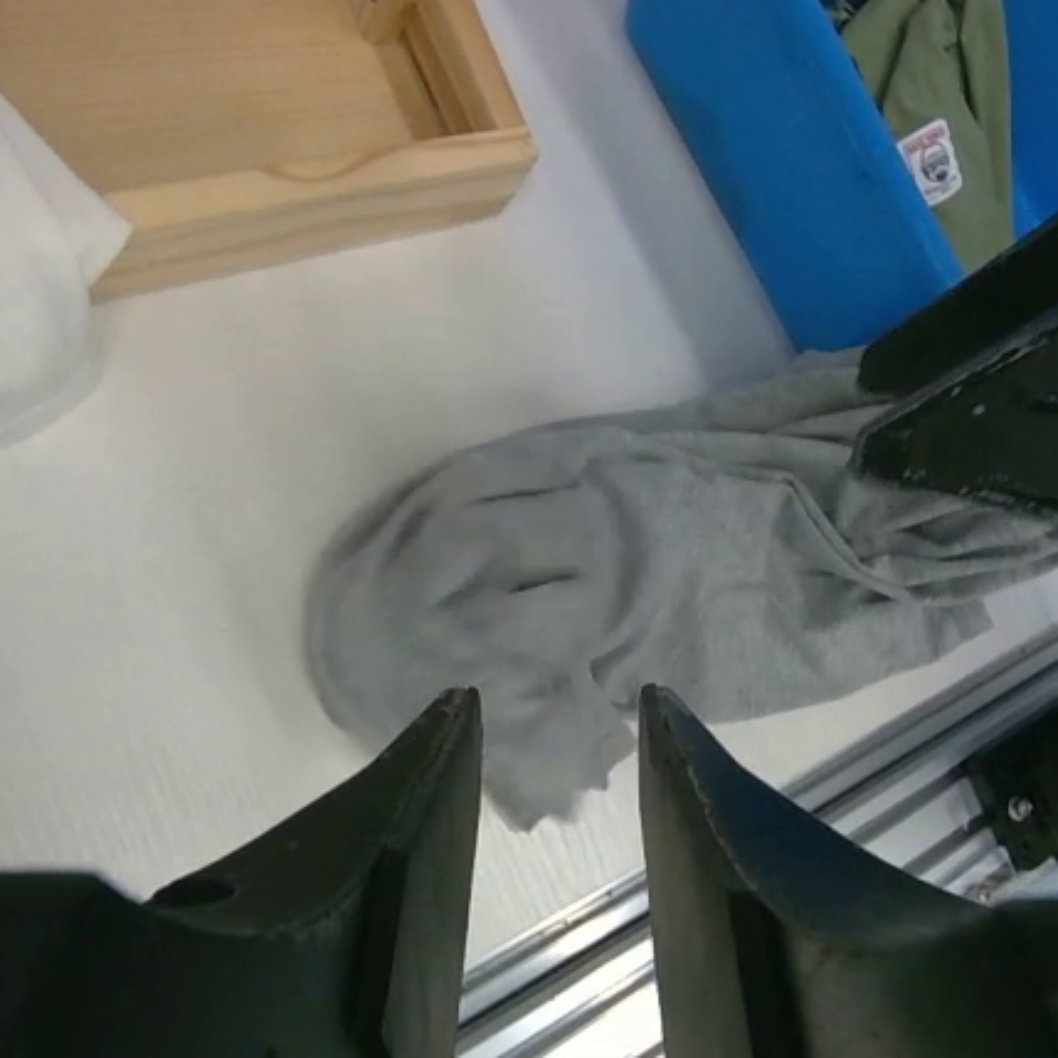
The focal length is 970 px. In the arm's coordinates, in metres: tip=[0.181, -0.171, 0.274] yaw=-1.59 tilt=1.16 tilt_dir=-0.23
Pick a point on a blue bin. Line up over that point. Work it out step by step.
Blue bin: pixel (760, 85)
Going straight down, the gripper lands at: (281, 782)
Offset right in the image ≈ 0.193 m
Offset up in the image ≈ 0.332 m
Image right, in the arm's axes = (cos(yaw), sin(yaw)) = (cos(-1.59), sin(-1.59)) = (-0.019, -1.000)
Image up, in the arm's axes = (-sin(yaw), cos(yaw)) = (1.000, -0.019)
Move = offset right × image right + offset up × image up = 0.193 × (-0.019, -1.000) + 0.332 × (1.000, -0.019) = (0.328, -0.199) m
Target = tip + move = (0.181, -0.171) + (0.328, -0.199) = (0.509, -0.370) m
Length of the move = √(0.328² + (-0.199)²) = 0.384 m
Lined up before the move (within 0.02 m)? 0.384 ≥ 0.02, so no
